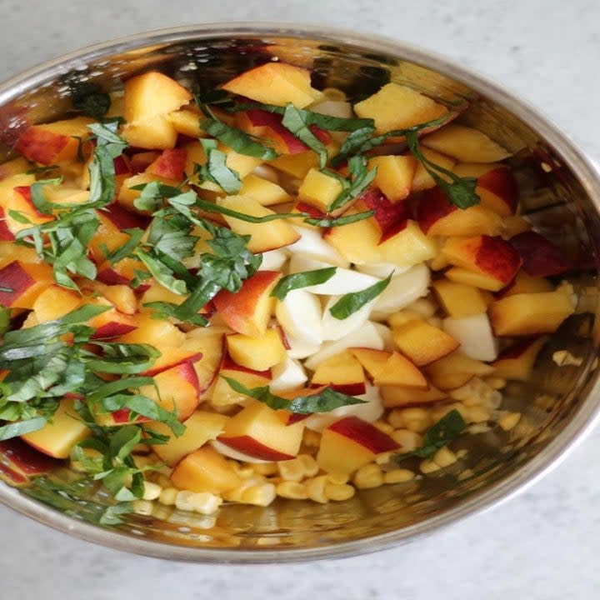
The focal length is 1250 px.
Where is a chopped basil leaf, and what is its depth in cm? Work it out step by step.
Position in the image: (299, 402)
Opposite edges: (221, 375), (362, 403)
Apparent span = sqrt((362 - 221)**2 + (403 - 375)**2) = 144 px
Actual span ~ 4.3 cm
Depth = focal length * actual span / apparent span = 1250 * 4.3 / 144 = 37.3 cm
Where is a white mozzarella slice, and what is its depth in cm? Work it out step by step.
Position in the image: (347, 342)
Opposite edges: (304, 362), (378, 332)
Apparent span = sqrt((378 - 304)**2 + (362 - 332)**2) = 80 px
Actual span ~ 2.4 cm
Depth = focal length * actual span / apparent span = 1250 * 2.4 / 80 = 37.5 cm
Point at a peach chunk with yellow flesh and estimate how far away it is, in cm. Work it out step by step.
Position in the image: (275, 85)
Opposite edges: (222, 85), (318, 92)
Apparent span = sqrt((318 - 222)**2 + (92 - 85)**2) = 96 px
Actual span ~ 2.7 cm
Depth = focal length * actual span / apparent span = 1250 * 2.7 / 96 = 35.2 cm
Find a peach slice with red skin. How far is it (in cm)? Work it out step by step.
Position in the image: (352, 445)
Opposite edges: (317, 454), (388, 436)
Apparent span = sqrt((388 - 317)**2 + (454 - 436)**2) = 73 px
Actual span ~ 2.2 cm
Depth = focal length * actual span / apparent span = 1250 * 2.2 / 73 = 37.7 cm
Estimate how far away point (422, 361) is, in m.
0.379
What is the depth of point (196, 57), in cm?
35.5
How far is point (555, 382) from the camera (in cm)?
36.6
